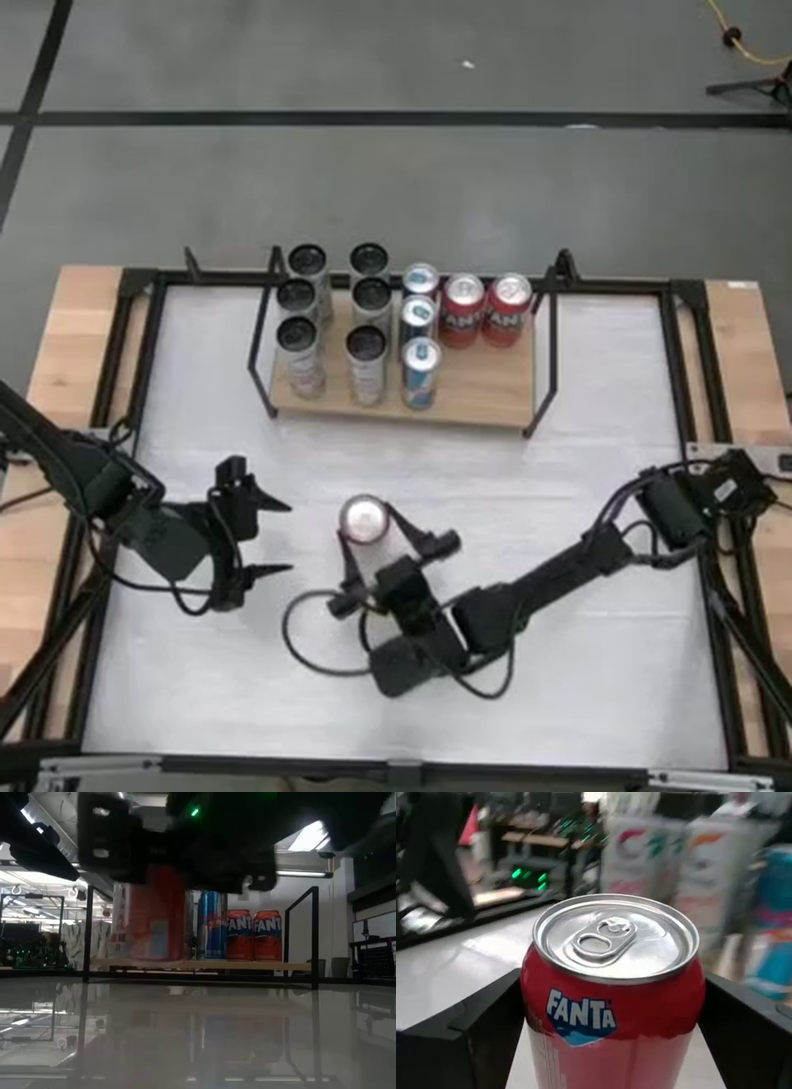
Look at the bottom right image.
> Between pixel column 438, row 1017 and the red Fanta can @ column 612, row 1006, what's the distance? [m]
That's roughly 0.045 meters.
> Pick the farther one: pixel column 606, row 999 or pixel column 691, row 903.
That would be pixel column 691, row 903.
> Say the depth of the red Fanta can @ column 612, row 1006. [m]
I'd say 0.075 meters.
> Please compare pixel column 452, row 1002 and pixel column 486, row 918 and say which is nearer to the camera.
Pretty sure it's pixel column 452, row 1002.
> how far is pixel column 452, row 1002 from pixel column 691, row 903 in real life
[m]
I'd say 0.281 meters.
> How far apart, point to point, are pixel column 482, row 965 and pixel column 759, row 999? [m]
Estimated: 0.368 meters.
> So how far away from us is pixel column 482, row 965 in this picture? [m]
The depth is 0.383 meters.
